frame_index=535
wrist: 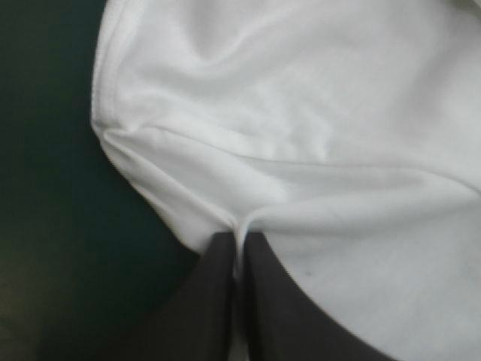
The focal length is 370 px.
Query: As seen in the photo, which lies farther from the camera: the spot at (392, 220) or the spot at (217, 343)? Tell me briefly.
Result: The spot at (392, 220), by depth.
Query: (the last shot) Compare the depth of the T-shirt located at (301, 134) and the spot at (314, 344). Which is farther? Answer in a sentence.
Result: That's the T-shirt located at (301, 134).
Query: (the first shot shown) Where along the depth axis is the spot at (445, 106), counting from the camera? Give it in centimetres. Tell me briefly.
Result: Looks like 13.8 cm.
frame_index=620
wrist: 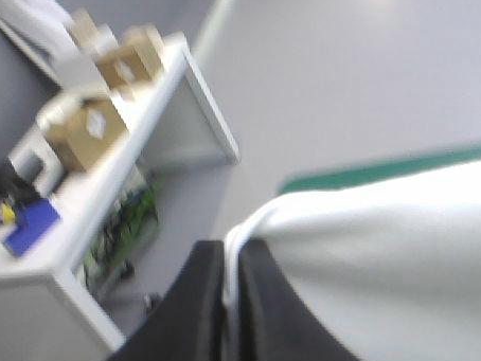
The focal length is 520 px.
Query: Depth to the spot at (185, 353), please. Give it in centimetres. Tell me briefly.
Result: About 7.5 cm from the camera.
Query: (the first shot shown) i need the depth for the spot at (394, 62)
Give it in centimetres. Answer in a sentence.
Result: Its depth is about 14.2 cm.
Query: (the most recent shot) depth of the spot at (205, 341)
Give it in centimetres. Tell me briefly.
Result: 7.9 cm.
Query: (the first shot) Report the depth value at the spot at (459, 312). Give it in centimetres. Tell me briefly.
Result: Approximately 12.5 cm.
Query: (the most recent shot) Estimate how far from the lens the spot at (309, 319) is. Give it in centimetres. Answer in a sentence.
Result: I'd say 8.6 cm.
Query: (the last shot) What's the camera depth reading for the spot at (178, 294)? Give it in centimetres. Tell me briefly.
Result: Close to 9.2 cm.
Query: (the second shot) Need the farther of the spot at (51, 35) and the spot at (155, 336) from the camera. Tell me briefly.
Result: The spot at (51, 35), by depth.
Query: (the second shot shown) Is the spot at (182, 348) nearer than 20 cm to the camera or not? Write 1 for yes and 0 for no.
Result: 1
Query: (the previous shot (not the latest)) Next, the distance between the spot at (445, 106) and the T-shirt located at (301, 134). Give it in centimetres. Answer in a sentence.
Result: I get 5.6 cm.
